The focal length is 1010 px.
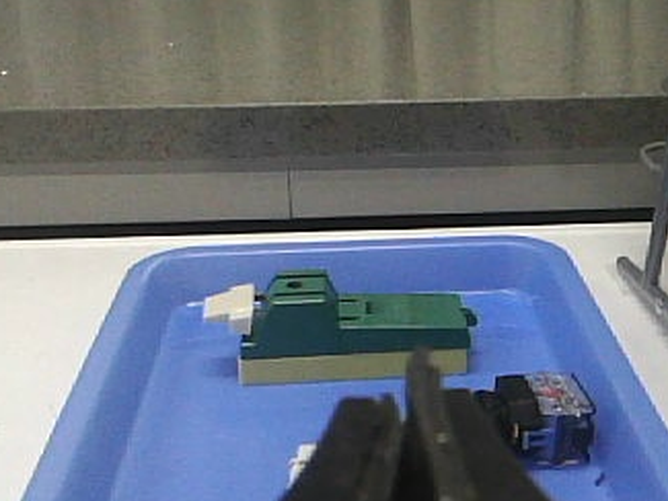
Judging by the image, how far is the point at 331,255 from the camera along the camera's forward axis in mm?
624

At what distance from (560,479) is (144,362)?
229mm

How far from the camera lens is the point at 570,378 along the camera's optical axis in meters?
0.469

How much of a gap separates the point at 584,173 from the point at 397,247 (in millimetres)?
177

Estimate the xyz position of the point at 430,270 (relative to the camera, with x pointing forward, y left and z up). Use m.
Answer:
(0.625, -0.060, -0.012)

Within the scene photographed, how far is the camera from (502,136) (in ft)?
2.318

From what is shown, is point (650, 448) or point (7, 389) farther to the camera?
point (7, 389)

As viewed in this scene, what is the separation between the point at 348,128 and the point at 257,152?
0.218 ft

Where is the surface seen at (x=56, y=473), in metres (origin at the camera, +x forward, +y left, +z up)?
(0.429, 0.114, -0.092)

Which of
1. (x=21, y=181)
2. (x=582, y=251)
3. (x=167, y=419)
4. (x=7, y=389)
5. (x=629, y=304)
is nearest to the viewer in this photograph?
(x=167, y=419)

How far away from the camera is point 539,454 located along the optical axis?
0.451 m

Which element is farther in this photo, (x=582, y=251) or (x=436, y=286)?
(x=582, y=251)

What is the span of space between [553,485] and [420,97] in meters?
0.342

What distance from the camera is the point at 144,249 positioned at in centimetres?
71.1

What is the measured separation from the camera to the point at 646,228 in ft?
2.323

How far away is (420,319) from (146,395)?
14.6cm

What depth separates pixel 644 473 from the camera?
1.340ft

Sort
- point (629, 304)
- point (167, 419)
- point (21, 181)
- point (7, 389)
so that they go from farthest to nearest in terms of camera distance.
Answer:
point (21, 181) > point (629, 304) > point (7, 389) > point (167, 419)

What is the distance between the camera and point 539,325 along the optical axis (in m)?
0.578

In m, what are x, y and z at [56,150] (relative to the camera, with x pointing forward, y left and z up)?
(0.716, 0.192, 0.069)

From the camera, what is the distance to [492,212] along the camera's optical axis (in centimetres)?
73.2

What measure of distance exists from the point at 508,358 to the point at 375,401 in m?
0.448

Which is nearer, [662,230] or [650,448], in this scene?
[650,448]
